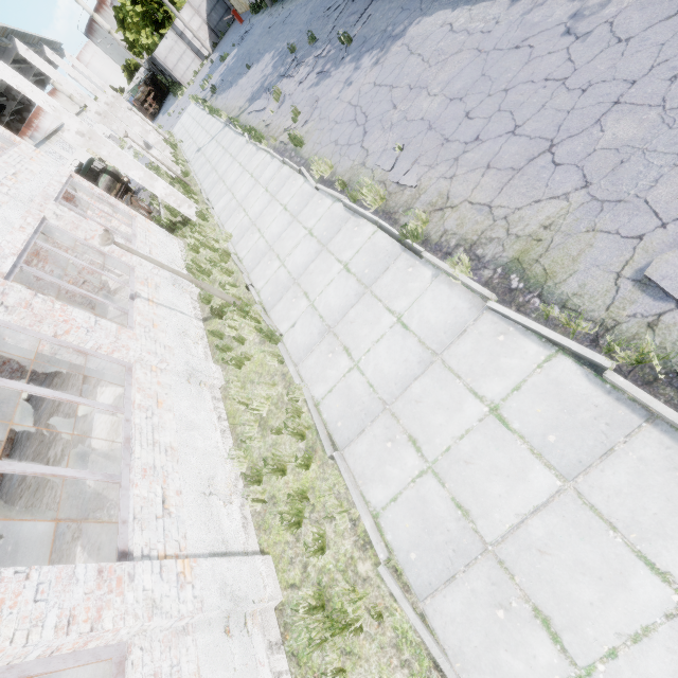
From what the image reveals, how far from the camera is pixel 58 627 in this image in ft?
9.59

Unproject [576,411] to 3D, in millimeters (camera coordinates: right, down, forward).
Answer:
(2408, 735, 3432)

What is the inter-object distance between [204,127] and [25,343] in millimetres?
21125

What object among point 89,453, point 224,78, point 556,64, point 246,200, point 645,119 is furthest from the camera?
point 224,78

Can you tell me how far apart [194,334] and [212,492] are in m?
4.75

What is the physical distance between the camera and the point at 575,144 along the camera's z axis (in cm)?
465

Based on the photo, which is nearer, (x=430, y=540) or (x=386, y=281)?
(x=430, y=540)

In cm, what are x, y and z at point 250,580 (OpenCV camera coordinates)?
(-118, 322, 453)

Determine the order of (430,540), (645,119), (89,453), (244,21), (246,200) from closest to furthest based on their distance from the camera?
(430,540) < (645,119) < (89,453) < (246,200) < (244,21)

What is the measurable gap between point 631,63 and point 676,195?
2.44 meters

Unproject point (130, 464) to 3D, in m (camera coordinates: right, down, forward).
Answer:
(-3.02, 1.82, 4.91)

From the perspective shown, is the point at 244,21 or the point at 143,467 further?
the point at 244,21

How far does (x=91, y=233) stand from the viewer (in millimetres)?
8898

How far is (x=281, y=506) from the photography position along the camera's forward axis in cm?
532

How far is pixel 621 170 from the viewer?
162 inches

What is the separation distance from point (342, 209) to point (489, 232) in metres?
3.71

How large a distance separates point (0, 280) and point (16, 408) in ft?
44.4

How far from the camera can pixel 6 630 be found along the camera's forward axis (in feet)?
8.87

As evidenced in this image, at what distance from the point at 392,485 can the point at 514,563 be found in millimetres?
1492

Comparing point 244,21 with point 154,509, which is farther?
point 244,21

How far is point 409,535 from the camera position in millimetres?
3957

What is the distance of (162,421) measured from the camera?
5859 millimetres

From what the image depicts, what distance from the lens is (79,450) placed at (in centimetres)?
852
